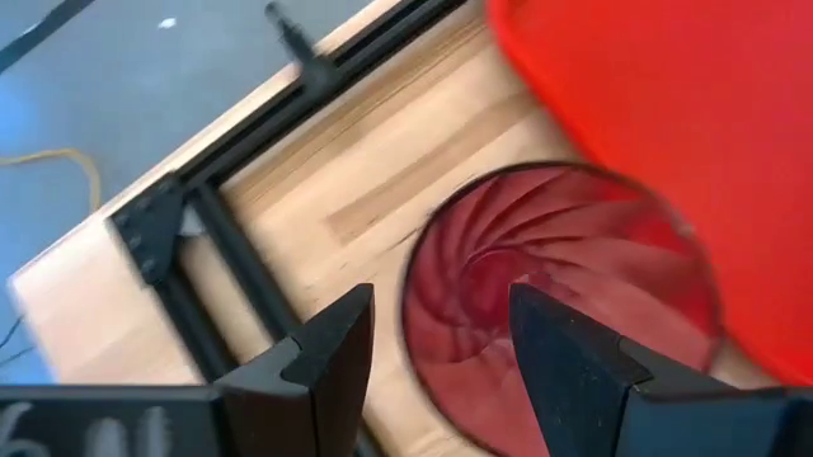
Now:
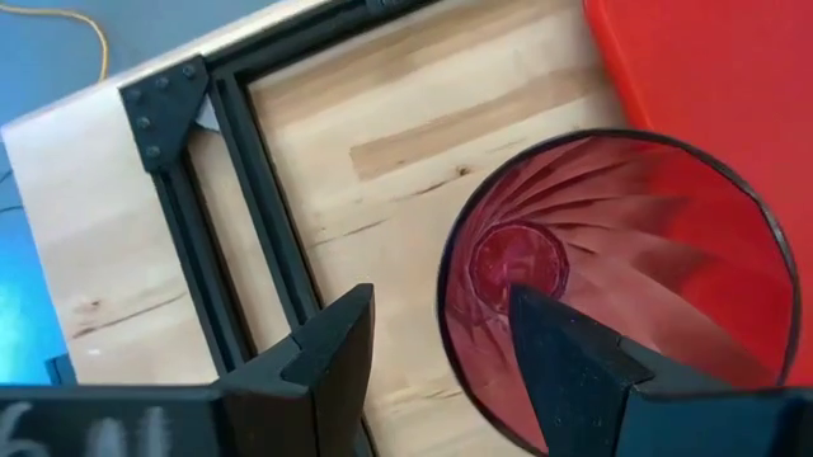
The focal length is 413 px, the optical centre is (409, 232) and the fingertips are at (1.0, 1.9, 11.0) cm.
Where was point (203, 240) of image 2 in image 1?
[209, 337]
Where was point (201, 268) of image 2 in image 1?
[213, 363]
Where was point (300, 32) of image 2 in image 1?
[254, 130]
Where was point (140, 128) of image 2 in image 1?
[134, 248]
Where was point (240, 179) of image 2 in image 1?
[232, 273]
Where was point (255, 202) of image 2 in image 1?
[249, 291]
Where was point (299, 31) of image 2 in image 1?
[253, 129]
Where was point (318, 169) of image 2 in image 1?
[299, 246]
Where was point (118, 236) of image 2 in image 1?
[131, 352]
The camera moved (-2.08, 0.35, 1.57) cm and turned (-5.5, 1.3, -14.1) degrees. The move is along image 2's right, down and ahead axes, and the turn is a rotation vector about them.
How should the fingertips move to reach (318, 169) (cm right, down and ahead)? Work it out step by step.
Same point in image 1: (299, 246)
Lens distortion: small
With the camera's turn undone = (299, 246) rotated by (5.5, -1.3, 14.1) degrees = (293, 178)
Parallax in x = 293 - 318 = -25 px
Pixels from centre = 293 - 409 = -116 px
Depth = (focal length * move right - pixels from centre * move ahead) / parallax = (413 * (-2.08) - (-116) * 1.57) / (-25) = (-859.04 - (-182.12)) / (-25) = -676.92 / (-25) = 27.1 cm
Right of the camera = (x - centre x) * depth / focal length = (318 - 409) * 27.1 / 413 = -6.0 cm
Down from the camera = (y - centre y) * depth / focal length = (169 - 232) * 27.1 / 413 = -4.1 cm
From the fingertips = (right, down, depth) - fingertips = (-6.0, -4.1, 27.1) - (1.0, 1.9, 11.0) = (-7.0, -6.0, 16.1) cm
Is that point where the fingertips would close? no
